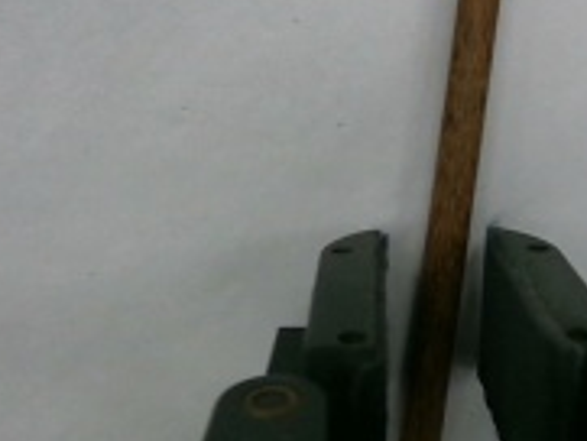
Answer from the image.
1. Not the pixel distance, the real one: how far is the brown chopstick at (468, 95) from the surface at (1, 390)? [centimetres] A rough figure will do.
Around 8cm, point to point.
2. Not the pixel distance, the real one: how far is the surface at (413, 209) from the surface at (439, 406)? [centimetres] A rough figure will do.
Around 3cm, point to point.
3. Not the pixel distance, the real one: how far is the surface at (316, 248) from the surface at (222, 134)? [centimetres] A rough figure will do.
Around 2cm, point to point.
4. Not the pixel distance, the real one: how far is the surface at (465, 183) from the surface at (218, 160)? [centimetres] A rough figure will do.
Around 4cm, point to point.
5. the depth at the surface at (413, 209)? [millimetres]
Close to 106mm.
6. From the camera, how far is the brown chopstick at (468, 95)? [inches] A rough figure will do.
It's about 4in away.
